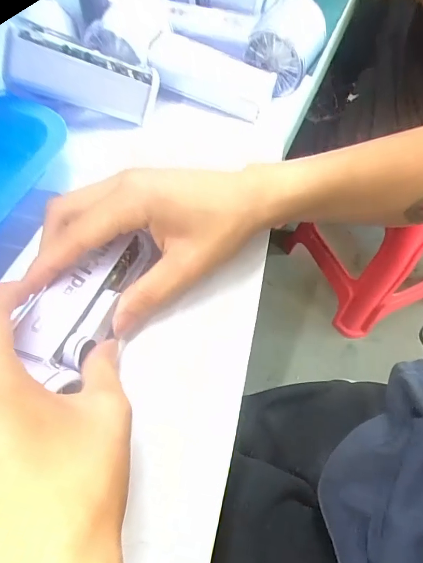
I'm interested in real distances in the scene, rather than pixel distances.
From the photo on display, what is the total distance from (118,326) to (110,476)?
0.094 m

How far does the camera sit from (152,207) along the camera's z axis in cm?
21.3

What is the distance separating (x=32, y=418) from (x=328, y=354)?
948 mm

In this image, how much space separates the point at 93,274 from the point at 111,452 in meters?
0.107

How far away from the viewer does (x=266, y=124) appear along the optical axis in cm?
59.8

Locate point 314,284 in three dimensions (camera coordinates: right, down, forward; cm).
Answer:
(26.8, 1.0, 104.5)

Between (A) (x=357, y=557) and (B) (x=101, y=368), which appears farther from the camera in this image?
(A) (x=357, y=557)

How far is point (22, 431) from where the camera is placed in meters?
0.141

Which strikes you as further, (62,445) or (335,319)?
(335,319)

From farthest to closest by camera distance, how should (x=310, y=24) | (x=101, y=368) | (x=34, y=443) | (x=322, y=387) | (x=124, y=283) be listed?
(x=322, y=387) → (x=310, y=24) → (x=124, y=283) → (x=101, y=368) → (x=34, y=443)

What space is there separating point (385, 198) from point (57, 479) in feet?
0.861

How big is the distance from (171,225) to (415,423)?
0.813 ft

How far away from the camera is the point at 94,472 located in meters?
0.147

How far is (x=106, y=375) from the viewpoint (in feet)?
0.629

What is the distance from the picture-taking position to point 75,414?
158mm

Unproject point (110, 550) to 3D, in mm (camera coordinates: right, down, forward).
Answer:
(-36, 95, 137)

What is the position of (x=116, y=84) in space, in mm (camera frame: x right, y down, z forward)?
(-68, -142, 306)

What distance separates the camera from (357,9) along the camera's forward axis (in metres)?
0.509

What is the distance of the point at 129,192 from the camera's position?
0.211 metres

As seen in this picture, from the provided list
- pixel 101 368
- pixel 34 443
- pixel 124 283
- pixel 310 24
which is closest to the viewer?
pixel 34 443

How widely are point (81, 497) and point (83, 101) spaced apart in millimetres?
270

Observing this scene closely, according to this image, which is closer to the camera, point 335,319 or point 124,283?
point 124,283

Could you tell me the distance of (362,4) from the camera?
0.501 metres
